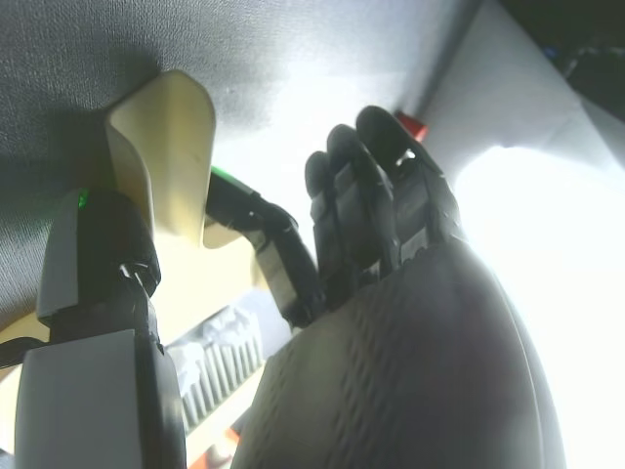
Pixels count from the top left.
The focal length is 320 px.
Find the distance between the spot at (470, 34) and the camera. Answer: 13.7 inches
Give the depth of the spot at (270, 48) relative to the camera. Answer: 5.9 inches
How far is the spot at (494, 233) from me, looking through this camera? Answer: 16.4 inches
